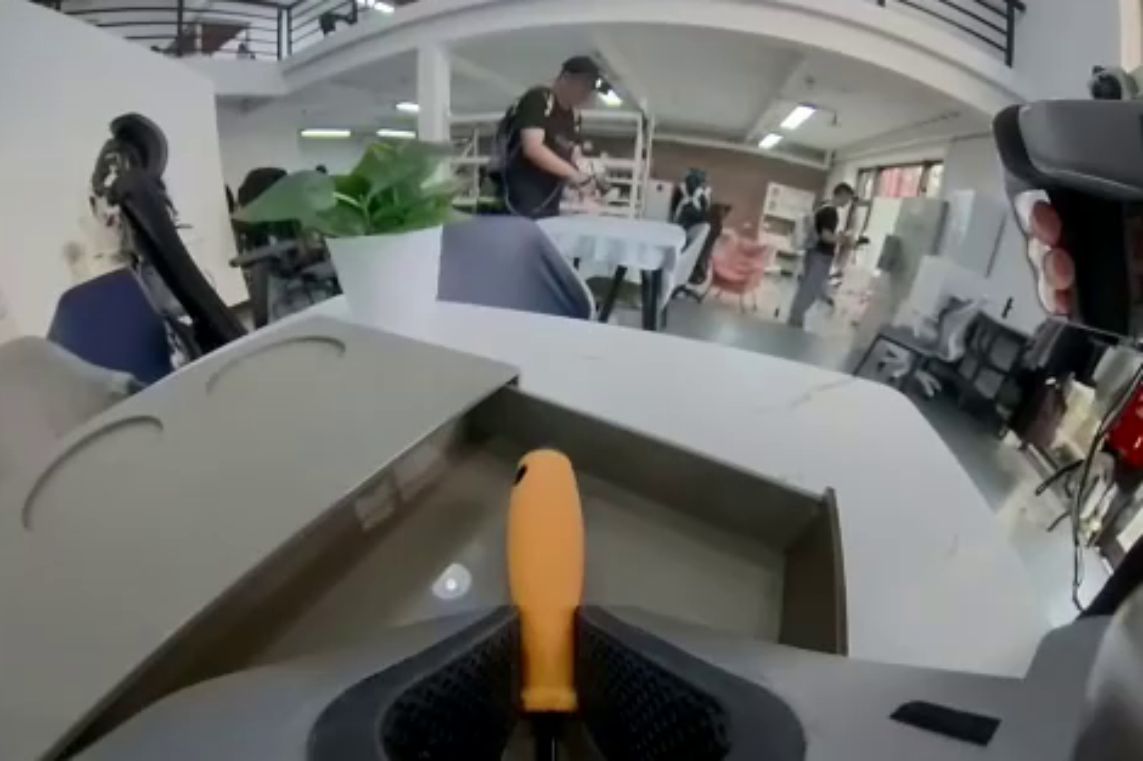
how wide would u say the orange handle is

Best guess: 21 millimeters.

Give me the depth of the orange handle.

Somewhere near 107 millimeters.

